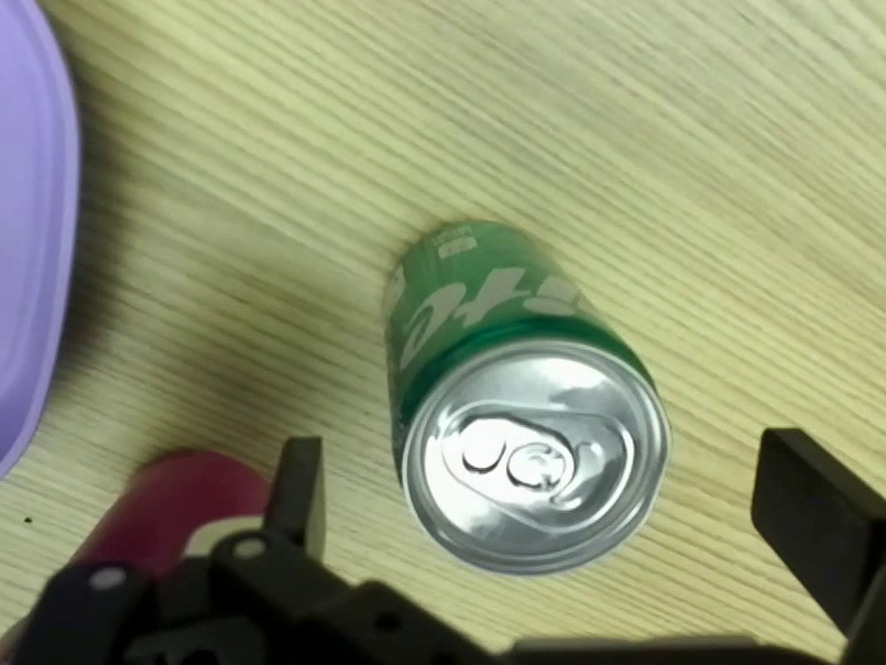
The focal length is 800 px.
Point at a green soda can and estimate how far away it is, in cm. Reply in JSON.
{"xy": [531, 428], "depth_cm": 15.8}
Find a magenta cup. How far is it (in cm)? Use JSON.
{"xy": [188, 497], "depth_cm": 23.7}
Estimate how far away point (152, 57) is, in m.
0.224
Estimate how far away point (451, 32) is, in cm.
22.6
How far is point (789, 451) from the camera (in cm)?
14.6
